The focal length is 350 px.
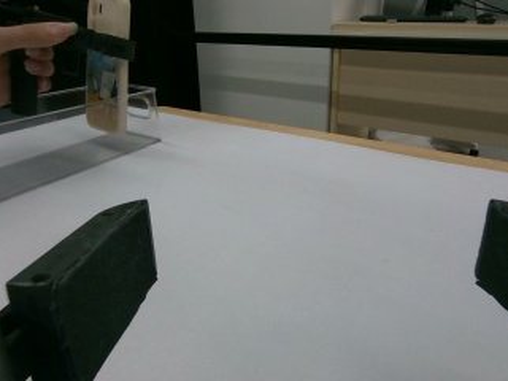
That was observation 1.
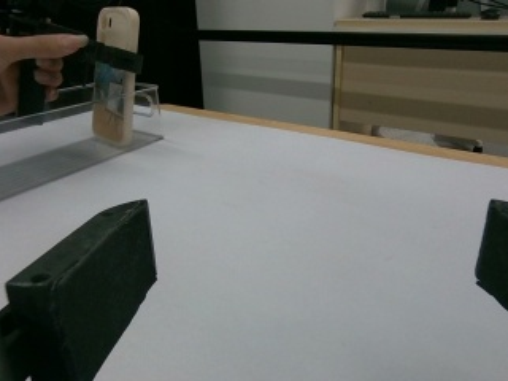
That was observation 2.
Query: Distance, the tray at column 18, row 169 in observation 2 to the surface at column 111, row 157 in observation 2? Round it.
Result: Approximately 0.1 meters.
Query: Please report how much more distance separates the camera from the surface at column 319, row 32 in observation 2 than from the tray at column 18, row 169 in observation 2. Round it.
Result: About 0.7 meters further away.
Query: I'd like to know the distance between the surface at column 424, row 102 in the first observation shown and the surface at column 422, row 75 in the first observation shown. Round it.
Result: approx 0.1 meters
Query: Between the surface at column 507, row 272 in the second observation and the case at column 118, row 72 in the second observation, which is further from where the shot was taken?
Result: The farther one is the case at column 118, row 72 in the second observation.
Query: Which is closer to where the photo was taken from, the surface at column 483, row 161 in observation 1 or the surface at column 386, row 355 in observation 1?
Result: Pretty sure it's the surface at column 386, row 355 in observation 1.
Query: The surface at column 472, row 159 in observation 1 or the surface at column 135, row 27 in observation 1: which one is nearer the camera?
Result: The surface at column 472, row 159 in observation 1 is nearer the lens.
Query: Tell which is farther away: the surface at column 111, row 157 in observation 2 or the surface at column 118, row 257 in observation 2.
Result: Looks like the surface at column 111, row 157 in observation 2.
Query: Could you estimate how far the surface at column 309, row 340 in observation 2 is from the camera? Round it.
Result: Roughly 0.2 meters from the viewpoint.
